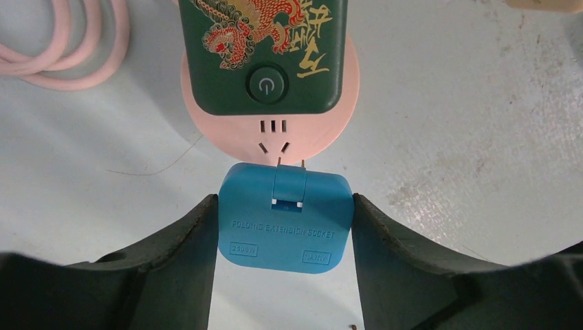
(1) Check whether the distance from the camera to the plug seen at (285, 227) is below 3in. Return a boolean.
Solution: False
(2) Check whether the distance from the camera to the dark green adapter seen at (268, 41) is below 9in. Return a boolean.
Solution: True
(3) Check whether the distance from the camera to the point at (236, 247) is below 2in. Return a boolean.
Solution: False
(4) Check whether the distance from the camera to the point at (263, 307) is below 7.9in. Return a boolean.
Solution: False
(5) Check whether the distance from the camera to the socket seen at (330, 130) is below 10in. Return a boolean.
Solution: True
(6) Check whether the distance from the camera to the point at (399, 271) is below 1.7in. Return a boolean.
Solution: False
